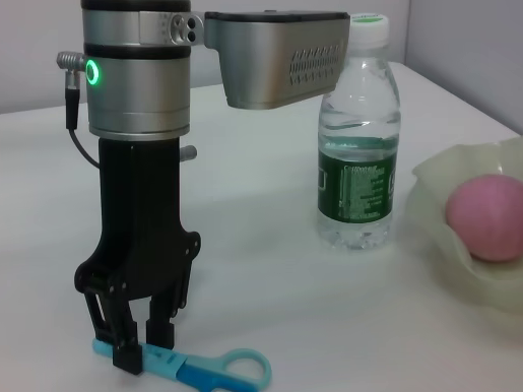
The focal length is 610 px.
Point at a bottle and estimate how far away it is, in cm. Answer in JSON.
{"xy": [358, 153], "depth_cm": 45.5}
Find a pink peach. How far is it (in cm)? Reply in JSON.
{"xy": [496, 220], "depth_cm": 44.8}
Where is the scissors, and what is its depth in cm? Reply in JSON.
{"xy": [204, 375], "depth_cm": 38.9}
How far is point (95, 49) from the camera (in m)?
0.311
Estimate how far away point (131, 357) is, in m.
0.374
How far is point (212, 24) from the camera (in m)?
0.312
